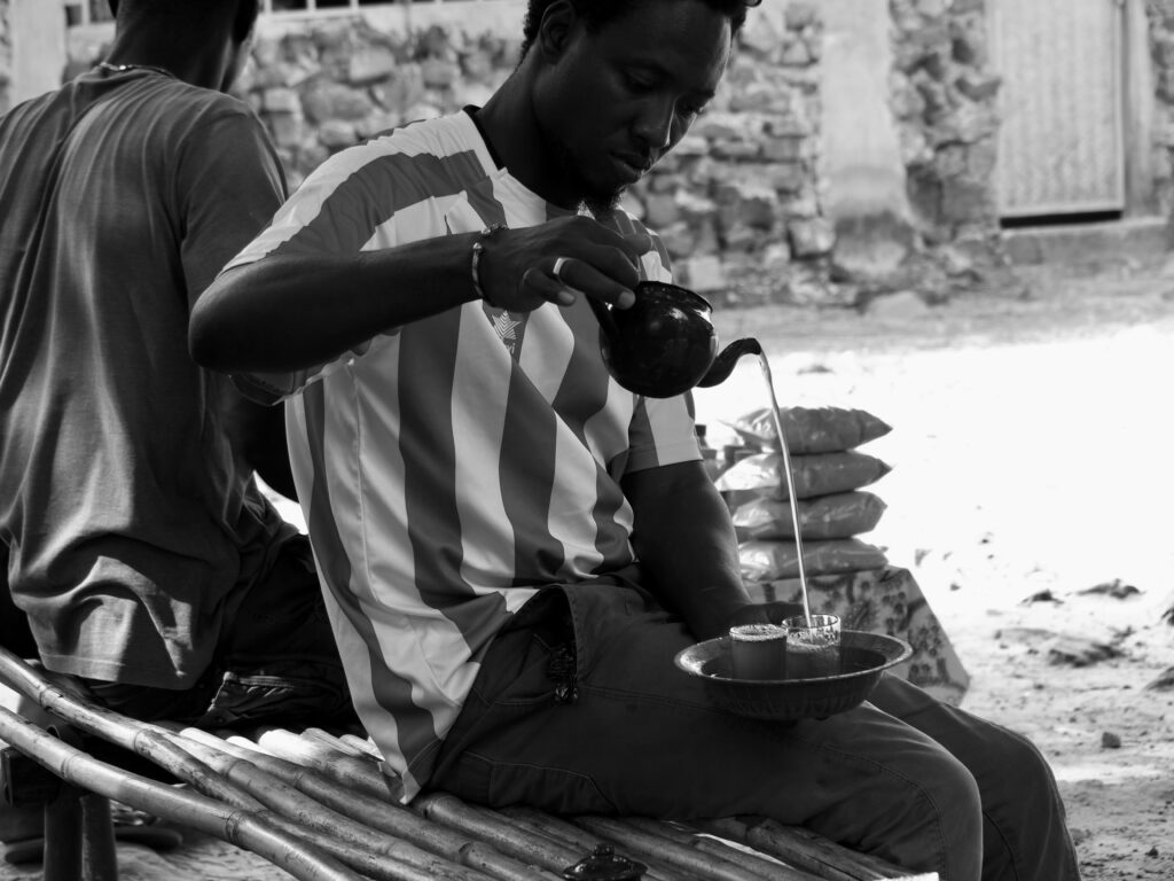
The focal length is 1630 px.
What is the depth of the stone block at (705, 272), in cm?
1110.9
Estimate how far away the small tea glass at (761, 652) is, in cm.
201.2
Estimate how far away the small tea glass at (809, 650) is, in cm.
209.6
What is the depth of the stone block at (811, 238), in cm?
1118.0
